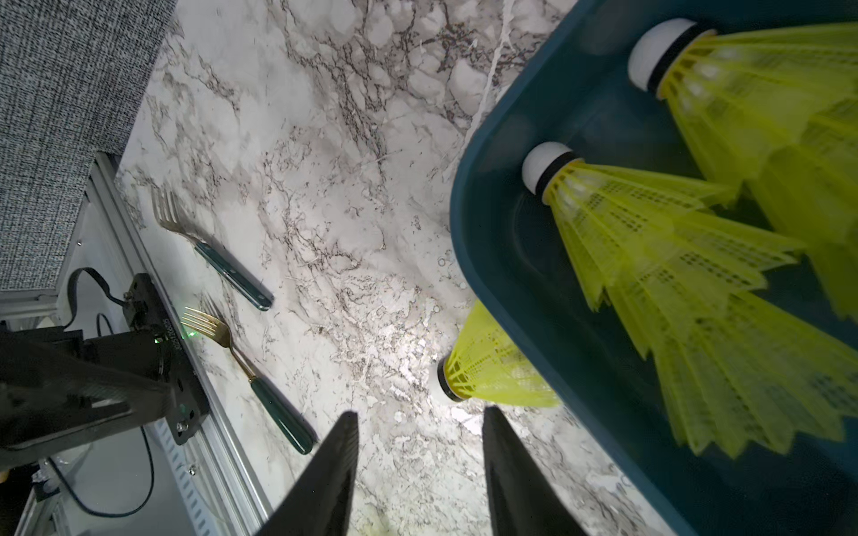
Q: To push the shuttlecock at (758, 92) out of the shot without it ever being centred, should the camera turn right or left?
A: Left.
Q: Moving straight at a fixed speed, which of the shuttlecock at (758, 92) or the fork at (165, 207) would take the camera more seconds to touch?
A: The fork.
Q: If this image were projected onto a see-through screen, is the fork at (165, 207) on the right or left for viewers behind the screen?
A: Right.
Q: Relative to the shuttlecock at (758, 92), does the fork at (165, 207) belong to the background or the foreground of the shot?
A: The background.
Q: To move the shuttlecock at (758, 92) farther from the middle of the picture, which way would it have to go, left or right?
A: Right.
